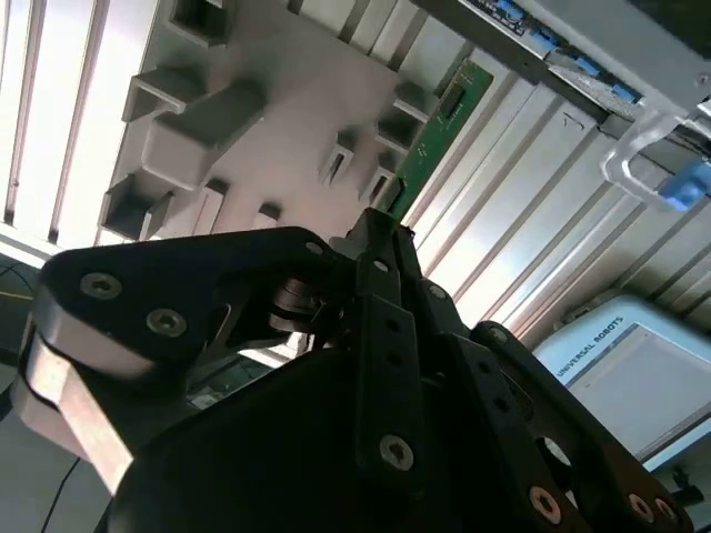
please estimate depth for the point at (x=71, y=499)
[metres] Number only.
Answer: 1.441
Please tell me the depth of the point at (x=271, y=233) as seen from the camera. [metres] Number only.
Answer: 0.113
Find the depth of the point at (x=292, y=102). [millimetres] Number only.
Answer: 328
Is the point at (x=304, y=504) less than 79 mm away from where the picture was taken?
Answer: Yes
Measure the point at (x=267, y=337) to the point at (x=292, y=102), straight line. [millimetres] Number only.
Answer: 260
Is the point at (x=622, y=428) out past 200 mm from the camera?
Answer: Yes
